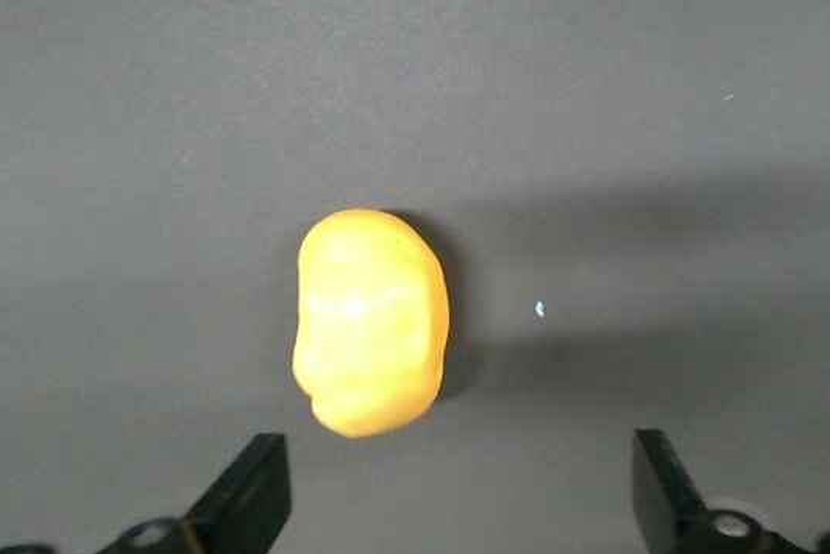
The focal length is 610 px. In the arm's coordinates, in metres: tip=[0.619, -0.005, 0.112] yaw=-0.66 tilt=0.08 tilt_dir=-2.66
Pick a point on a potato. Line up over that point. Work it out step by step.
Potato: at (373, 322)
Where the gripper would land: (487, 335)
Offset right in the image ~ -0.042 m
Offset up in the image ~ 0.020 m
Image right, in the arm's axes = (cos(yaw), sin(yaw)) = (cos(-0.66), sin(-0.66)) = (0.790, -0.613)
Image up, in the arm's axes = (-sin(yaw), cos(yaw)) = (0.613, 0.790)
Move = offset right * image right + offset up * image up = -0.042 * (0.790, -0.613) + 0.020 * (0.613, 0.790) = (-0.021, 0.042) m
Goal = tip + move = (0.619, -0.005) + (-0.021, 0.042) = (0.598, 0.037) m
Distance to move = sqrt((-0.021)**2 + 0.042**2) = 0.047 m
Lined up to begin with (within 0.02 m)? 0.047 >= 0.02, so no
